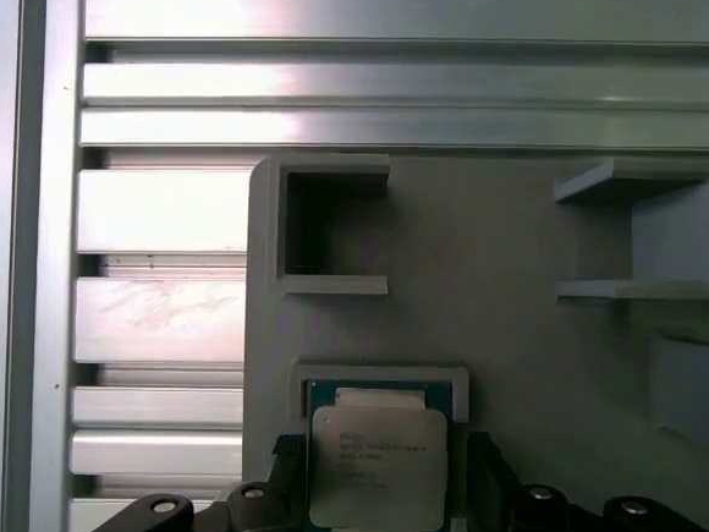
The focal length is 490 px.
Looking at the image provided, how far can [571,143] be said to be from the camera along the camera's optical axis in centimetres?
17.8

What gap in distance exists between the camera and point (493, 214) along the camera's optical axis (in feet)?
0.561

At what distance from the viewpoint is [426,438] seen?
153 mm

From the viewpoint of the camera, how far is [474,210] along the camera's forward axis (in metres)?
0.171

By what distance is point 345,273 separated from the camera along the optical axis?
0.171 meters

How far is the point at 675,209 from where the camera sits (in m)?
0.146

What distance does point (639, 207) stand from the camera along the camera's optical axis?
164 millimetres

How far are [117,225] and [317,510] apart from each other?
0.122 metres

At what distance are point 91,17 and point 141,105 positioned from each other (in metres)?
0.039

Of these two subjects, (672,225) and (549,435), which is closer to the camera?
(672,225)

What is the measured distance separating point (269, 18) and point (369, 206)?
0.081 metres

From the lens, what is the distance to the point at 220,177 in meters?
0.179

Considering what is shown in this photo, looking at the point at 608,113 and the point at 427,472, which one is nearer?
the point at 427,472

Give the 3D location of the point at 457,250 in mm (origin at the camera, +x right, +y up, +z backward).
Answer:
(36, 6, -171)

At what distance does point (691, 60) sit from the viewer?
179 mm

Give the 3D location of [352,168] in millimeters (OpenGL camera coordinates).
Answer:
(0, 27, -134)

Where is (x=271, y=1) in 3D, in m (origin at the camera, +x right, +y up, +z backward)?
(-0.031, 0.100, -0.181)

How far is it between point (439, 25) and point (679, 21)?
90 millimetres

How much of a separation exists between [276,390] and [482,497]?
74 millimetres

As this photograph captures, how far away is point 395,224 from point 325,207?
2.5 centimetres

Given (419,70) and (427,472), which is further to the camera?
(419,70)
